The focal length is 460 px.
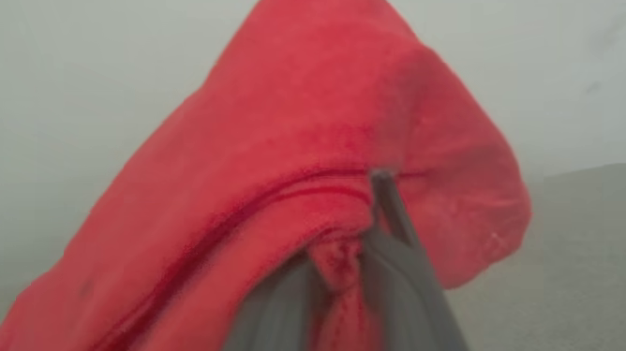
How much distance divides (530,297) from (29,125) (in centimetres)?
49.2

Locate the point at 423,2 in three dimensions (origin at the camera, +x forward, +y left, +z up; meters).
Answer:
(0.516, -0.129, 0.205)

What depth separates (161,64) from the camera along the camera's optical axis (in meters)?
0.472

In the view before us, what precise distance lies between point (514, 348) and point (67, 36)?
465 millimetres

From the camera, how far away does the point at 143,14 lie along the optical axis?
0.440m

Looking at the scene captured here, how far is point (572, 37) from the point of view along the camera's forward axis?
0.614 meters

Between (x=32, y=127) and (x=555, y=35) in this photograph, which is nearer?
(x=32, y=127)

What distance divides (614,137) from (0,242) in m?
0.931

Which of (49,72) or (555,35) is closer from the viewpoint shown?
(49,72)

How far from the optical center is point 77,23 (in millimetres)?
428

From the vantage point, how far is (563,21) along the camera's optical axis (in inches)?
23.32

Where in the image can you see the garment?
(290,132)

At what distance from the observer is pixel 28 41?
42.6 cm

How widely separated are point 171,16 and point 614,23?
0.618 m

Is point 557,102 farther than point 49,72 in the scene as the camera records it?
Yes

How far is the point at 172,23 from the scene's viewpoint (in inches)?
17.82

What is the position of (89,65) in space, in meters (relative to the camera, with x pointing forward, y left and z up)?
(0.453, 0.215, 0.106)

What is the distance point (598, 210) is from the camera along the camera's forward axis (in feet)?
1.557
